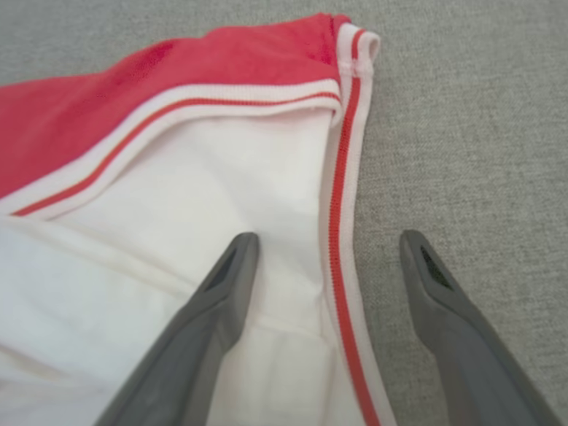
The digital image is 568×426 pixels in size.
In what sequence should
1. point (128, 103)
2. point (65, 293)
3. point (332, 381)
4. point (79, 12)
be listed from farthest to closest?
point (79, 12) > point (128, 103) > point (65, 293) > point (332, 381)

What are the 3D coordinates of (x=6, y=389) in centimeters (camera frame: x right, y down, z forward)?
(-8.2, 5.3, 11.3)

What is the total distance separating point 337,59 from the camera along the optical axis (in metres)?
0.126

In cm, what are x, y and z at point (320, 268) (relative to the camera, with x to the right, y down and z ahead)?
(1.1, 1.6, 10.6)

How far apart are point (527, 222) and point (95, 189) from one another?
143 mm

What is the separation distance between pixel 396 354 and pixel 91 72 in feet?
0.555

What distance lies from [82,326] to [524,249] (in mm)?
133

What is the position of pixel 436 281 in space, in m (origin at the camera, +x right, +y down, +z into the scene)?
(0.039, 0.017, 0.086)

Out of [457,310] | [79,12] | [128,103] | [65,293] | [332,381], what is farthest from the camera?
[79,12]

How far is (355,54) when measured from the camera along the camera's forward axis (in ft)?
0.407

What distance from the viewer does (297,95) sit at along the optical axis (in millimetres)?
119

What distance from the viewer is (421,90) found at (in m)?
0.129

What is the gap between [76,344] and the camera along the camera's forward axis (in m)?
0.110

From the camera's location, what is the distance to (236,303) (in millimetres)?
89

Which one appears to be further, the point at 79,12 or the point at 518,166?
the point at 79,12

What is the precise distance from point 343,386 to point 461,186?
72 mm

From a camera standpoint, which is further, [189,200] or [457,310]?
[189,200]

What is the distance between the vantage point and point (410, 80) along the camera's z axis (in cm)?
13.2

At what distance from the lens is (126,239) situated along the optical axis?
0.126 m

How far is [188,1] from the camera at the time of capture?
0.600ft

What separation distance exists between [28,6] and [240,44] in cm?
15.6

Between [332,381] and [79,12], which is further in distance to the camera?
[79,12]

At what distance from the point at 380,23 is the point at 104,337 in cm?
15.4
